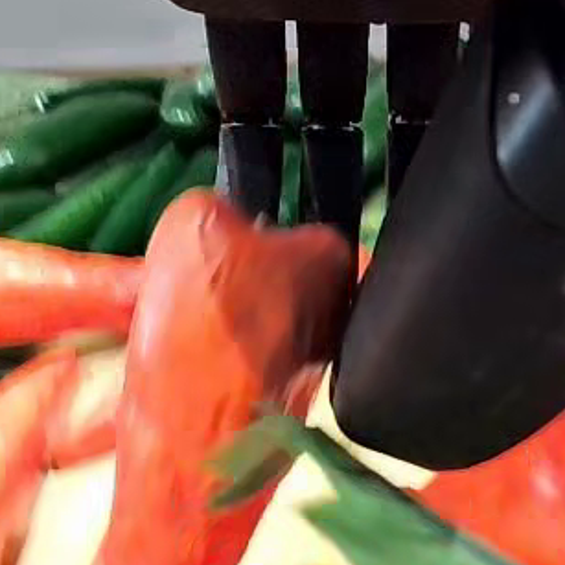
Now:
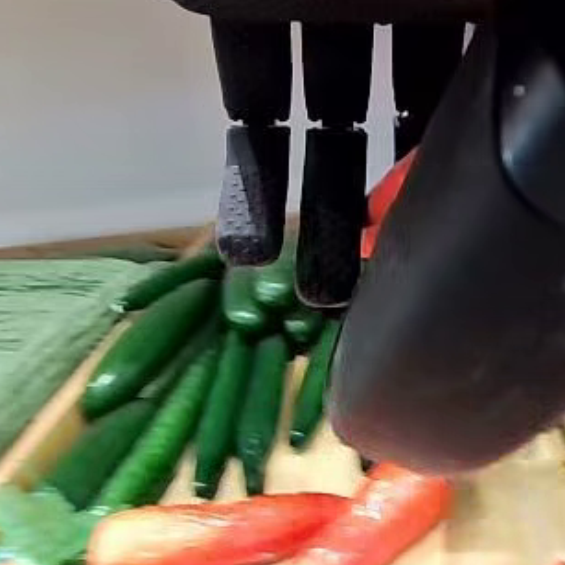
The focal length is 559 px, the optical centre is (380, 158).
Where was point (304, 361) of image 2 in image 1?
hidden
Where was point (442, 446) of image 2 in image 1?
on the gripper
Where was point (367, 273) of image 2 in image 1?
on the gripper
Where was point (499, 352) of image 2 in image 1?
on the gripper
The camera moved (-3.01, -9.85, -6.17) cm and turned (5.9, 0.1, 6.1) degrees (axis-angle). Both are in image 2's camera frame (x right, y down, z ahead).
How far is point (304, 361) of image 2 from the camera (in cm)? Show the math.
Match in image 1: hidden, so can't triangulate
Estimated depth ~ 43.5 cm
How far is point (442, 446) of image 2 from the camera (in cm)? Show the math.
Match in image 1: it moves with the camera, so can't triangulate
Estimated depth ~ 8.4 cm
